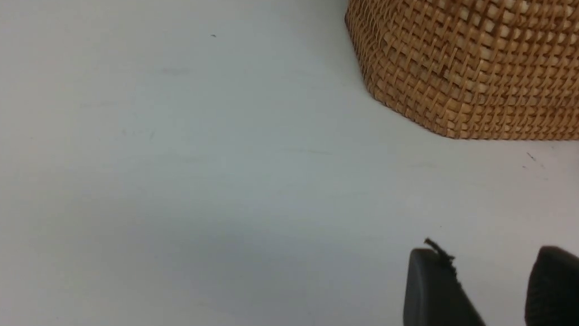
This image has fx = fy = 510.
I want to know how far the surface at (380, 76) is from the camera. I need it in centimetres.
32.2 cm
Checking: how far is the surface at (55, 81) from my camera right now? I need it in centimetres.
28.6 cm
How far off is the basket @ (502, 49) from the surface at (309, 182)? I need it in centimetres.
12.4 cm
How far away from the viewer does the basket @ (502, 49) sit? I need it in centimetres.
26.8 cm
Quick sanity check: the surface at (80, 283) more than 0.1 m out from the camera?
yes
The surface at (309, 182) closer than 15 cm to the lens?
no
